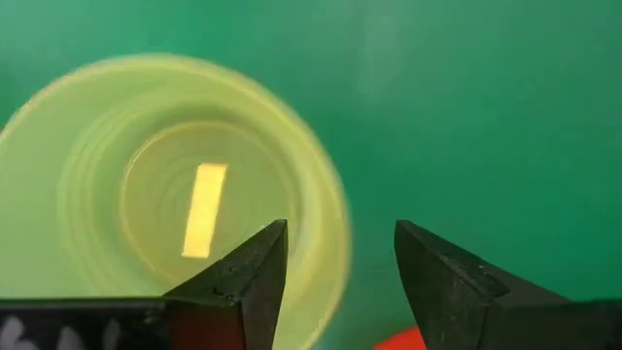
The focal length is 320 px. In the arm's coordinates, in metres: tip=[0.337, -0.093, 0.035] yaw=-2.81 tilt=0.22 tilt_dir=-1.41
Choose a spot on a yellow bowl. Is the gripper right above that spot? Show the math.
Yellow bowl: at (146, 194)
Going straight down, the gripper lands at: (332, 207)
Offset right in the picture ≈ -0.088 m
Offset up in the picture ≈ 0.007 m
Picture right, in the arm's axes = (cos(yaw), sin(yaw)) = (cos(-2.81), sin(-2.81)) = (-0.946, -0.326)
Picture up, in the arm's axes = (-sin(yaw), cos(yaw)) = (0.326, -0.946)
Move = offset right * picture right + offset up * picture up = -0.088 * (-0.946, -0.326) + 0.007 * (0.326, -0.946) = (0.086, 0.022) m
New position = tip + move = (0.337, -0.093) + (0.086, 0.022) = (0.423, -0.071) m
Length of the move = sqrt(0.086^2 + 0.022^2) = 0.089 m
Lined up (within 0.02 m)? 0.089 >= 0.02, so no
